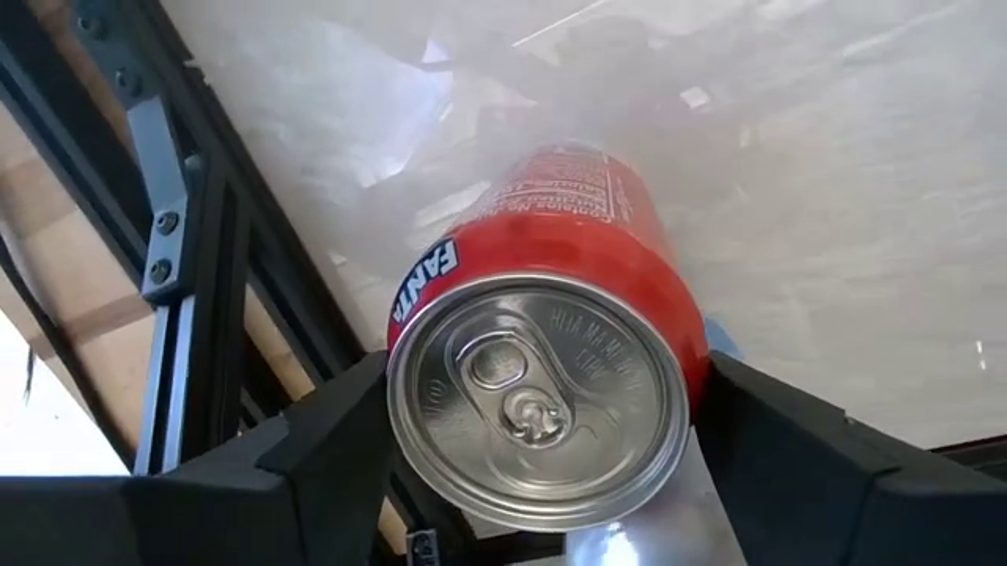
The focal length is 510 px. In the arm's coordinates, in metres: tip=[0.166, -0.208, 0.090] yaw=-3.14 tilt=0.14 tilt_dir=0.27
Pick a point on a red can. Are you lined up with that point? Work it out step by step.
Red can: at (542, 400)
Where the gripper would land: (554, 376)
Offset right in the picture: about -0.001 m
Offset up in the picture: about 0.009 m, after correcting for the viewing angle (in raw pixels, the point is below the landing spot)
Picture right, in the arm's axes = (cos(yaw), sin(yaw)) = (cos(-3.14), sin(-3.14)) = (-1.000, -0.002)
Picture up, in the arm's axes = (-sin(yaw), cos(yaw)) = (0.002, -1.000)
Move = offset right * picture right + offset up * picture up = -0.001 * (-1.000, -0.002) + 0.009 * (0.002, -1.000) = (0.001, -0.009) m
New position = tip + move = (0.166, -0.208) + (0.001, -0.009) = (0.167, -0.217) m
Distance to move = sqrt(0.001^2 + (-0.009)^2) = 0.009 m
Lined up (within 0.02 m)? 0.009 < 0.02, so yes
